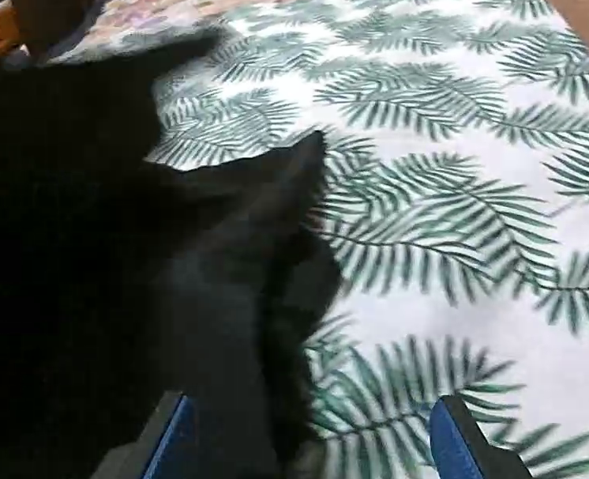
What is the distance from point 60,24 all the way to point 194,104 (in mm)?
1246

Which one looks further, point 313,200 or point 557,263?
point 313,200

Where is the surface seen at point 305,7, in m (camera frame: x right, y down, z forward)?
(0.018, -0.425, 0.818)

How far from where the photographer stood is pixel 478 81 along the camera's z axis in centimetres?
43.4

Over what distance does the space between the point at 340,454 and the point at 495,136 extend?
0.923ft

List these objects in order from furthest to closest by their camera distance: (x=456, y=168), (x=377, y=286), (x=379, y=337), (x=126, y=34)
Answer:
(x=126, y=34), (x=456, y=168), (x=377, y=286), (x=379, y=337)

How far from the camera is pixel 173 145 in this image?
49.8cm

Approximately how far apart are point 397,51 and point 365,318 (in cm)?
40.8

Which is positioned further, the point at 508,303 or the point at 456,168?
the point at 456,168

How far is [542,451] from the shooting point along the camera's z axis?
148 mm

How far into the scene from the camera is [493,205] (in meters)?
0.288

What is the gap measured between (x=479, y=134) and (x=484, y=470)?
331 millimetres

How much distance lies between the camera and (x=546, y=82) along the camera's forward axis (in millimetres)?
387

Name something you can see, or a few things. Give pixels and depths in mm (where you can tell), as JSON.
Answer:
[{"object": "garment", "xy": [73, 291]}, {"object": "bedspread", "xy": [483, 228], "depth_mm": 272}]

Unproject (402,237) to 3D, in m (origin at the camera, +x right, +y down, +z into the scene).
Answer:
(0.064, -0.002, 0.285)

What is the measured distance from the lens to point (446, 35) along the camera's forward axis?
21.17 inches

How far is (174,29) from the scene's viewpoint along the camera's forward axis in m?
1.044

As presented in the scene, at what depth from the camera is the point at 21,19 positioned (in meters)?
1.253
